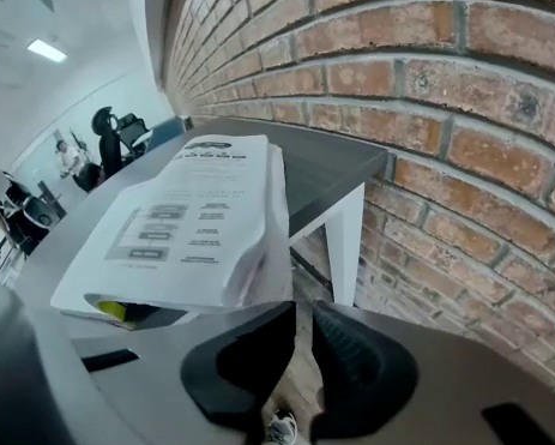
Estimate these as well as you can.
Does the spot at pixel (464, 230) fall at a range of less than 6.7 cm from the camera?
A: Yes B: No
B
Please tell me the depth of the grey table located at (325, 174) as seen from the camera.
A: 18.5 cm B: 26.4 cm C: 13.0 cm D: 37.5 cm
A
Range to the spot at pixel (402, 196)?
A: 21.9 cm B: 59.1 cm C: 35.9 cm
A
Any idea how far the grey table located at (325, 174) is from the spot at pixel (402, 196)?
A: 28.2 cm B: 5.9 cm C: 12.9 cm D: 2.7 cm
C
